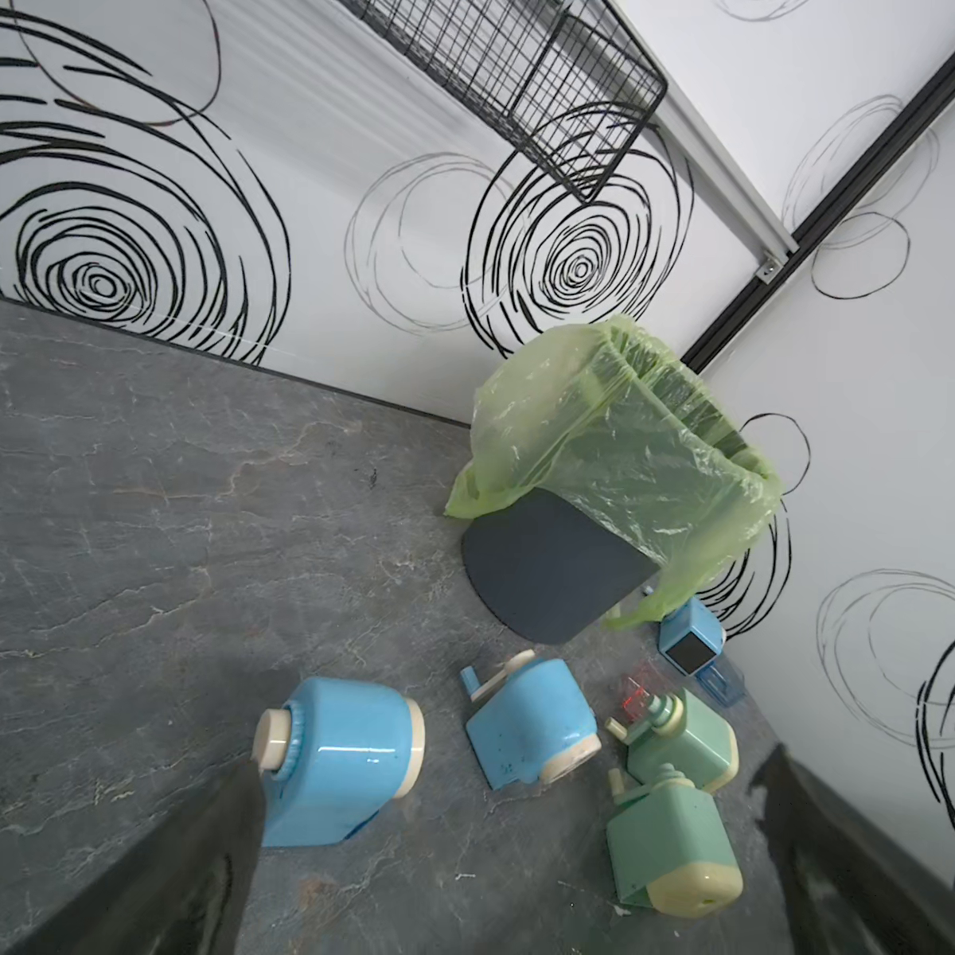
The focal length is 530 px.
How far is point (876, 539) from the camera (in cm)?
69.6
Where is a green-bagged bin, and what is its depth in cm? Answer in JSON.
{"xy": [600, 422], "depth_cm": 40.2}
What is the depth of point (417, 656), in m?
0.429
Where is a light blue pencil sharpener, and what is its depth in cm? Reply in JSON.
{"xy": [531, 727], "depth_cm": 36.6}
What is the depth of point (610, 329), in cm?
49.2
